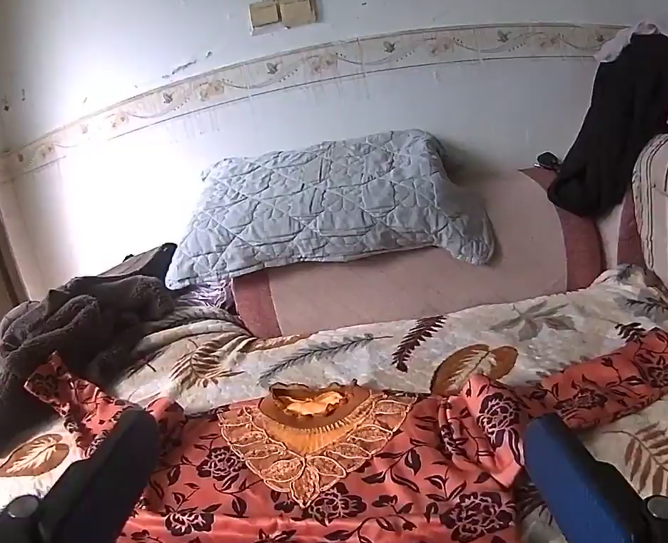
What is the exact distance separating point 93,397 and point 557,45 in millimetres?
1359

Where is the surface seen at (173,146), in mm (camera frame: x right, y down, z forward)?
(-446, -347, 1125)

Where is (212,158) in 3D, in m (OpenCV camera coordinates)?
(-0.329, -0.306, 1.129)

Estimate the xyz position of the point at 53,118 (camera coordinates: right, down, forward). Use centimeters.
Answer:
(-88.0, -48.4, 111.0)

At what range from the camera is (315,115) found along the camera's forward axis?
1075mm

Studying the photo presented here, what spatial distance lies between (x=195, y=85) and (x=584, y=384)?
3.665 feet

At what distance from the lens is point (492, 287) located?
85.3 cm

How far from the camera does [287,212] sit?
0.833 m

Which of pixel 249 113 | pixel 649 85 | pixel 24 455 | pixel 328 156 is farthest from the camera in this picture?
pixel 249 113

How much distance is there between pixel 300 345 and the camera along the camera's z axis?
0.829 meters

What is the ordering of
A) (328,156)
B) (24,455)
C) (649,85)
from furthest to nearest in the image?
(328,156) → (649,85) → (24,455)

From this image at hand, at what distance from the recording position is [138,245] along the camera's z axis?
4.044 feet

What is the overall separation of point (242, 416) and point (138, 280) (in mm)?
468

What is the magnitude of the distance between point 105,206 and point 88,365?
0.625m

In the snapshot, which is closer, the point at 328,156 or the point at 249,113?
the point at 328,156

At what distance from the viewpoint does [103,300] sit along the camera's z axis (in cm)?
85.5

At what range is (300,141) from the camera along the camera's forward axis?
1.099 m

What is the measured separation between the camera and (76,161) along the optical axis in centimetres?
115.5

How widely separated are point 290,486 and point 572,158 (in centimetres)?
89.3

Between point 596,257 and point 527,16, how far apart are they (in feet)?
2.149

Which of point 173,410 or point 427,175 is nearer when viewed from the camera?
point 173,410

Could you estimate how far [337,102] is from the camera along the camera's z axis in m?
1.058

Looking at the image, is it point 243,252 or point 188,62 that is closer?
point 243,252
